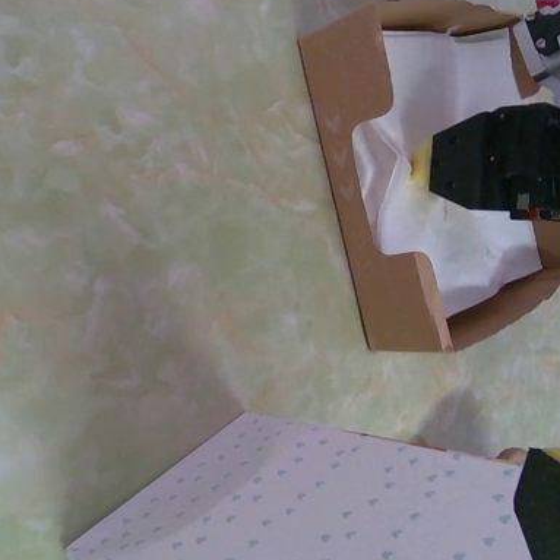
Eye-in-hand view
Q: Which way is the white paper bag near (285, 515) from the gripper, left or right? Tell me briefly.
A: Should be right.
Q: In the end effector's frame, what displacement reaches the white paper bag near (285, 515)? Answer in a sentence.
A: Move 0.017 m to the right, 0.110 m down and 0.068 m forward.
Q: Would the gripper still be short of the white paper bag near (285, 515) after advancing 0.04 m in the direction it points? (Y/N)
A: Y
